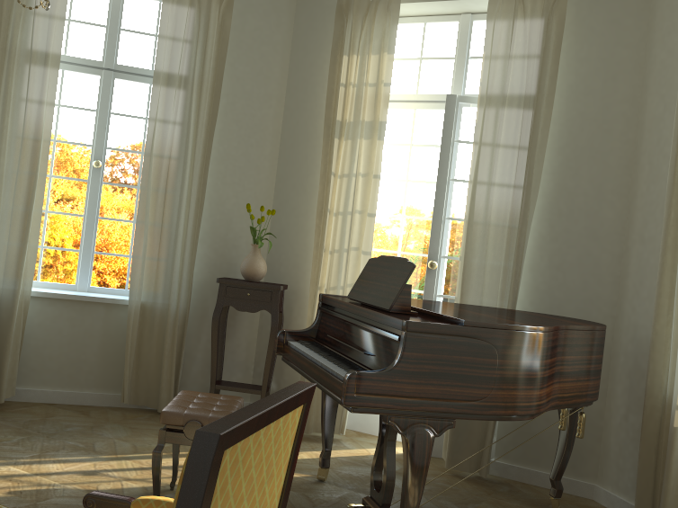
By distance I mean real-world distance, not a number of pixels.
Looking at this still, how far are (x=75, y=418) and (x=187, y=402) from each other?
2.07 meters

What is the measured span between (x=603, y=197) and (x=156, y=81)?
3.43 m

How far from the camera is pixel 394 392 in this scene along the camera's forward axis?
11.7 ft

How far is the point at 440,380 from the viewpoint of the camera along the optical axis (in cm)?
363

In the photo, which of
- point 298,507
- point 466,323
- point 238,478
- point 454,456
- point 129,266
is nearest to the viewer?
point 238,478

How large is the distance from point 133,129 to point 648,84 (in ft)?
13.1

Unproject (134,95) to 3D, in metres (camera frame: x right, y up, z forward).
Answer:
(-1.70, 1.32, 6.60)

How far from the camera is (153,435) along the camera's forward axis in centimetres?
558

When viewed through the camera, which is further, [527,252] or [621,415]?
[527,252]

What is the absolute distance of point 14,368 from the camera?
593 centimetres

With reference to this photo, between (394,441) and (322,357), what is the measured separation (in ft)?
1.97

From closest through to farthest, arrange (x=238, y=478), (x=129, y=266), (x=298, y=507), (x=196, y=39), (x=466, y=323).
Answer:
(x=238, y=478) < (x=466, y=323) < (x=298, y=507) < (x=196, y=39) < (x=129, y=266)

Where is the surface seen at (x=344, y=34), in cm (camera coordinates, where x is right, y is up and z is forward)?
(5, 172, 622)

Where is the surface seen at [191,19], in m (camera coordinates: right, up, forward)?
(-1.16, 1.84, 6.22)

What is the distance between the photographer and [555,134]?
556 centimetres

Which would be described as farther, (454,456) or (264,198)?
(264,198)

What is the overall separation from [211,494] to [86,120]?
221 inches

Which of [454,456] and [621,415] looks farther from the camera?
[454,456]

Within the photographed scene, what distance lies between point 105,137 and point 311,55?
1.82 metres

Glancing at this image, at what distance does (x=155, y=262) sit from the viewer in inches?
246

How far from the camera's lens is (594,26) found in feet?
17.9

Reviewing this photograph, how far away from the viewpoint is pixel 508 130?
18.2 feet

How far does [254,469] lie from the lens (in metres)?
1.69
